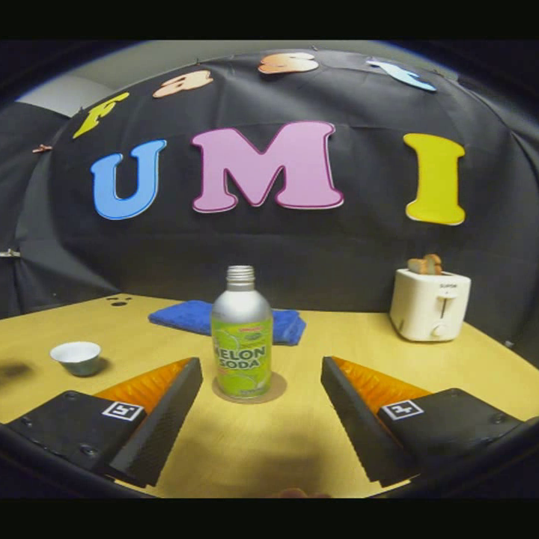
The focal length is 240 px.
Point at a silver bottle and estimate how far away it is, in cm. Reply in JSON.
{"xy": [242, 341], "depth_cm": 25.5}
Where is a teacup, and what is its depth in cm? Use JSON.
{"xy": [75, 355], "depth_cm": 29.4}
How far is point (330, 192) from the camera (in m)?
0.52
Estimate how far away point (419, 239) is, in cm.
49.3
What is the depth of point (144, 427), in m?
0.07
